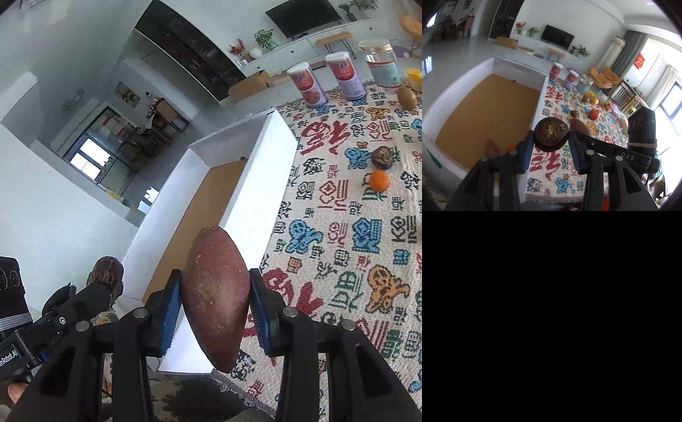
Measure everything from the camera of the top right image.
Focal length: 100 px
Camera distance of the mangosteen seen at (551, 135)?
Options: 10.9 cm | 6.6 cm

10.9 cm

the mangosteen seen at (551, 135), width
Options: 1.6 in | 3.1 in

1.6 in

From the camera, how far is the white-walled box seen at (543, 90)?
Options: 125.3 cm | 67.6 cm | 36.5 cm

36.5 cm

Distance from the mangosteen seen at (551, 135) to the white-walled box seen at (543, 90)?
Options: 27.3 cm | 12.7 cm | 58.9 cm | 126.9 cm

27.3 cm

